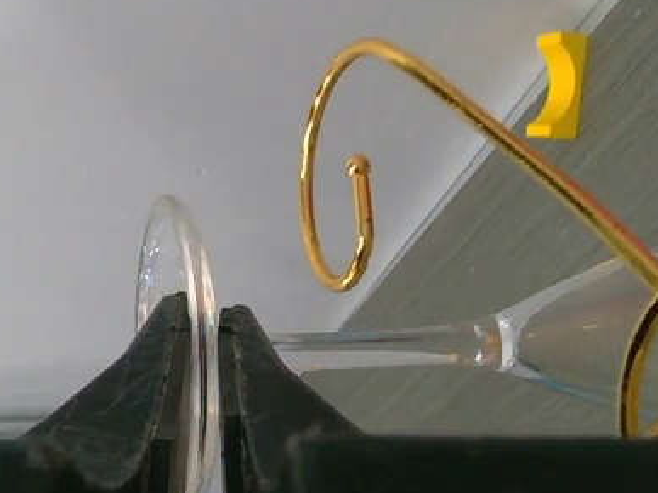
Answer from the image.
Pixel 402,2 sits 52.8 centimetres from the camera.
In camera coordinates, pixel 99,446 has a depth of 7.4 centimetres.
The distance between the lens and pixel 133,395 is 9.1 centimetres.
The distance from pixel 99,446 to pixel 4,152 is 53.4 centimetres.
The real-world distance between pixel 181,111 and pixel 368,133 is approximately 16.5 centimetres.
